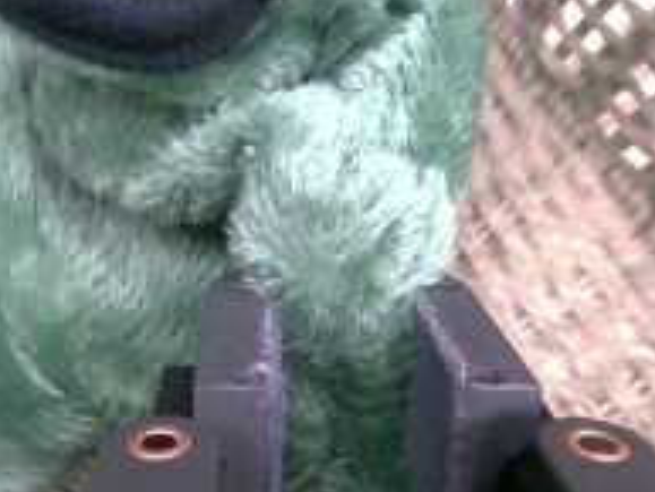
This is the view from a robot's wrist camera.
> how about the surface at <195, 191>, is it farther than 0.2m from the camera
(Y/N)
N
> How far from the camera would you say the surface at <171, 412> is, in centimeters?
8.2cm or so.
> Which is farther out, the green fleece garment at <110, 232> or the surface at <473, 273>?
The surface at <473, 273>, by depth.
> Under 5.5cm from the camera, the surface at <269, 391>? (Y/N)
N
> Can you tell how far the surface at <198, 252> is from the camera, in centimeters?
11.3cm or so.
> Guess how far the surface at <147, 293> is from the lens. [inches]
4.4in or so.
